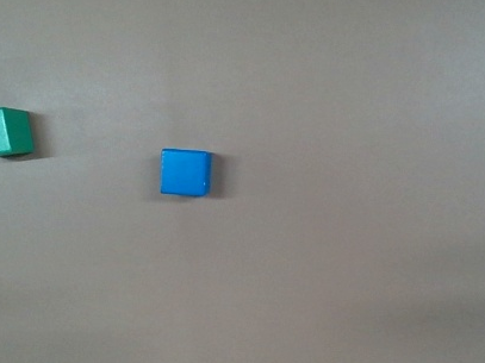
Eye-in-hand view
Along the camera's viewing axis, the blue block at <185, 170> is 503mm out.
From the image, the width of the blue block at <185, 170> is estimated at 53mm.
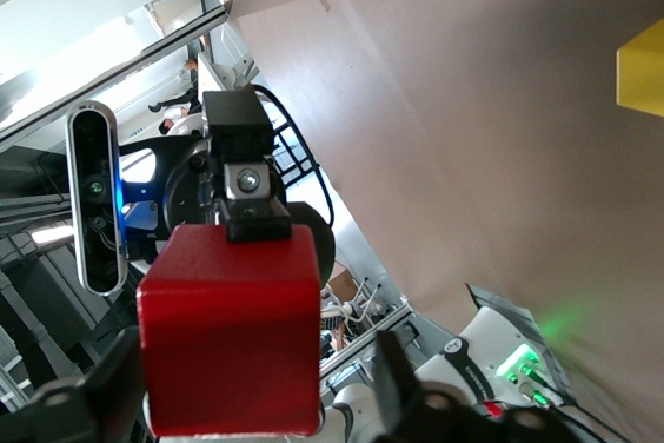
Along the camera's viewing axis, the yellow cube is 311mm out.
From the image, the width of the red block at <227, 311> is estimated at 50mm.
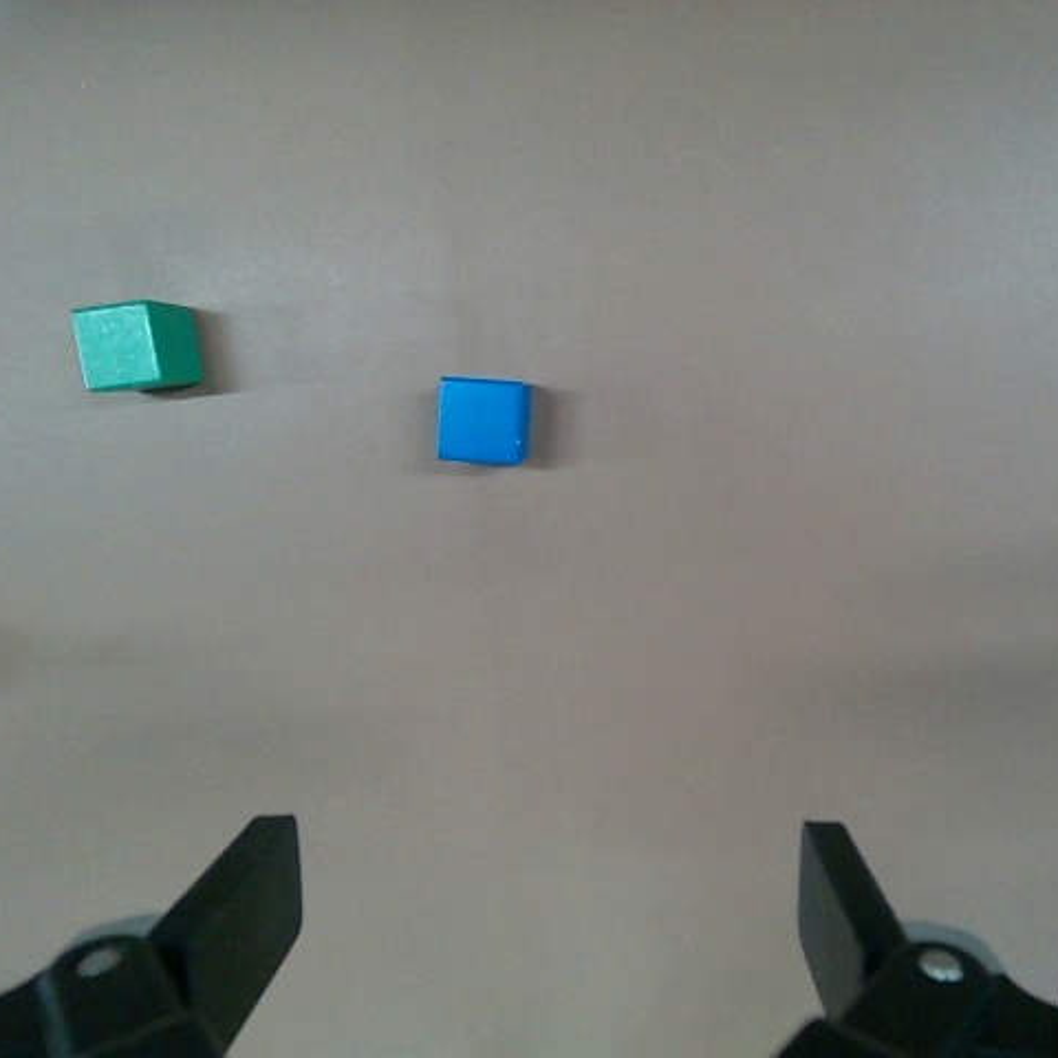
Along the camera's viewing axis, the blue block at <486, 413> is 503mm out.
